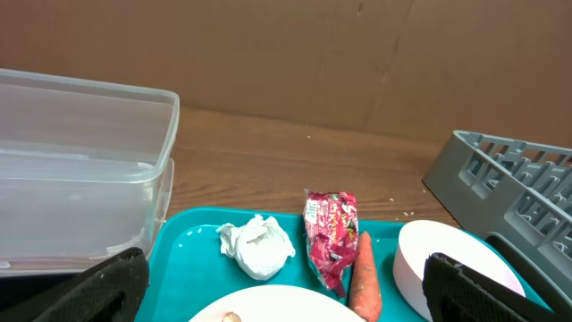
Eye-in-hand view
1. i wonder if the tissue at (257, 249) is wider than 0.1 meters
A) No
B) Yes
A)
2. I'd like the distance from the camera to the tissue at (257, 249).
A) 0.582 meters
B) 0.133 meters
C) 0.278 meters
C)
